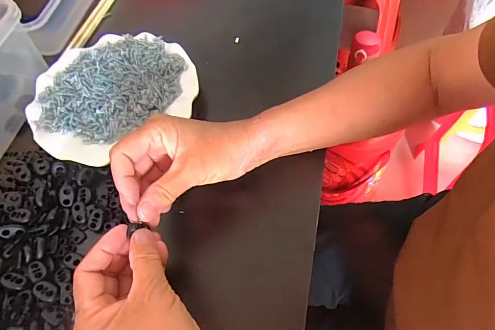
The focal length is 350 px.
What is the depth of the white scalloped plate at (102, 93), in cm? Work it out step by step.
Opposite edges: (25, 109), (191, 108)
Real size: about 19.2 cm
Size in the image = sqrt((191 - 25)^2 + (109 - 108)^2) = 166 px
Depth = focal length * real size / size in the image = 350 * 19.2 / 166 = 40.5 cm
